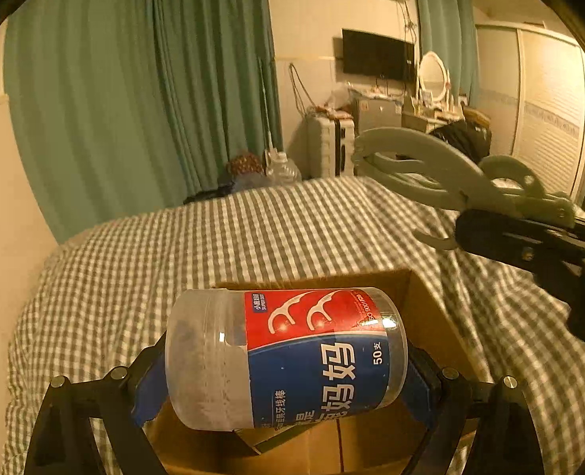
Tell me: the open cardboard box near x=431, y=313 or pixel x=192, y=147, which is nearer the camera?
open cardboard box near x=431, y=313
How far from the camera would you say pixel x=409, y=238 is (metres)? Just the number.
0.379
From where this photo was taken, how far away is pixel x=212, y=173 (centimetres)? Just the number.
203.6
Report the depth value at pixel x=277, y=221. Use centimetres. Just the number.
43.1
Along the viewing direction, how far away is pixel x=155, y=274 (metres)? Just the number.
0.359
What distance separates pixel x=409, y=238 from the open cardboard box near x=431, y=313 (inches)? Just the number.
8.6
